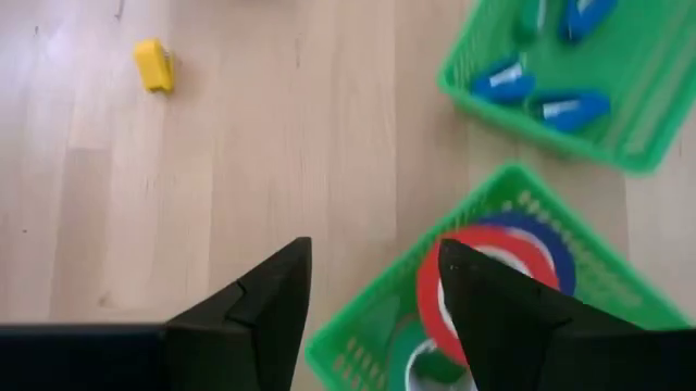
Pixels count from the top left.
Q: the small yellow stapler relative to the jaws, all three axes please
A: 16 centimeters to the left, then 6 centimeters up, then 19 centimeters forward
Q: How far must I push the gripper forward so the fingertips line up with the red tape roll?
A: 5 centimeters
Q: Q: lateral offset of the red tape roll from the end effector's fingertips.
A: 5 centimeters to the right
